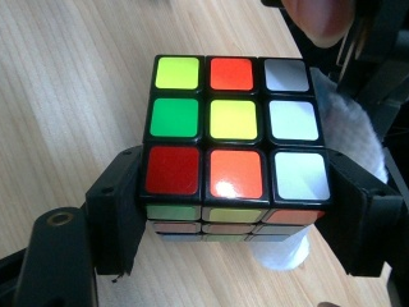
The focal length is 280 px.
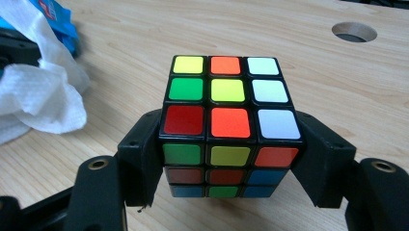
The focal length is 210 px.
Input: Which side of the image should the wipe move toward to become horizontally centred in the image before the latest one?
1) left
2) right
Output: 1)
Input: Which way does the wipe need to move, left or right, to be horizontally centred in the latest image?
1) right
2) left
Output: 1)
